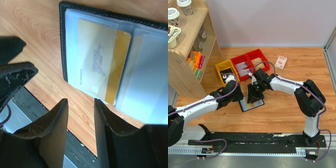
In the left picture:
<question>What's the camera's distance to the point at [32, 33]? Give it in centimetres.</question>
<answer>21.1 cm</answer>
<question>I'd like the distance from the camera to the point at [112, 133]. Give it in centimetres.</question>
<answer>6.3 cm</answer>
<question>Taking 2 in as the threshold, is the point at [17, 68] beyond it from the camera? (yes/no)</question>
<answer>yes</answer>
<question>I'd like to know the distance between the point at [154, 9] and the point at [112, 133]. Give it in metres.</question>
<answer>0.096 m</answer>
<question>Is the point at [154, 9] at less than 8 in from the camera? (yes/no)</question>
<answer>yes</answer>
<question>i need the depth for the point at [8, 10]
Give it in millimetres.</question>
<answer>216 mm</answer>
